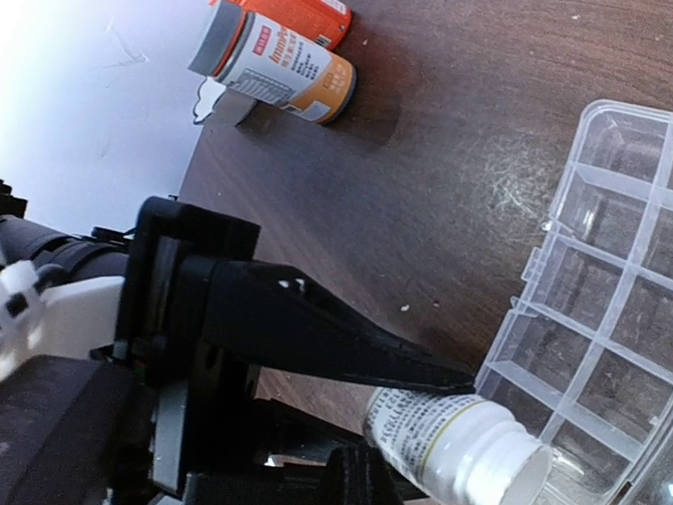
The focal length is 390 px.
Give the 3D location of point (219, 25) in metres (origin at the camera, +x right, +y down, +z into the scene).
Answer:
(-0.068, -0.130, 0.191)

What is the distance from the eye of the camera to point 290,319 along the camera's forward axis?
0.095m

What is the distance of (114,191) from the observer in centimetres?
60.5

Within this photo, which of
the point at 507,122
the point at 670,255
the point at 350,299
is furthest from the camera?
the point at 350,299

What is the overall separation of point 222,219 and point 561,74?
14.7 centimetres

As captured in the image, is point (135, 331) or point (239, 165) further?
point (239, 165)

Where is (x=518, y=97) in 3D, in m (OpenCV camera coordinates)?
(0.081, -0.070, 0.151)

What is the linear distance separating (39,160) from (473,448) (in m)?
0.720

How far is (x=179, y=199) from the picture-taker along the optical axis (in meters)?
0.591

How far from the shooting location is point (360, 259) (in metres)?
0.216

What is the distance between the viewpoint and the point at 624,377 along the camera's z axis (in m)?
0.098

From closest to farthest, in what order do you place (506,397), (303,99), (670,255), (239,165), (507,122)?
(670,255)
(506,397)
(507,122)
(303,99)
(239,165)

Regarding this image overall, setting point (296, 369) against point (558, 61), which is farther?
point (558, 61)

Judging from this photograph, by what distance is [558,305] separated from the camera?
124 millimetres

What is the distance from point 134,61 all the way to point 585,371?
67.9 centimetres

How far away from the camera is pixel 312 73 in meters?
0.230

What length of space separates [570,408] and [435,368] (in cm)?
5.9

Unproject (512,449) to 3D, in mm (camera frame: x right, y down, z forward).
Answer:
(43, 48, 80)

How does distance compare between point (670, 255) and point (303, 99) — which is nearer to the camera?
point (670, 255)

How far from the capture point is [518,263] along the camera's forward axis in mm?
141

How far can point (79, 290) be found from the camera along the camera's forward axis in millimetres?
78

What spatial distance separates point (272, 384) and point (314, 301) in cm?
15.2

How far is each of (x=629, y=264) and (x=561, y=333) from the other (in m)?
0.035
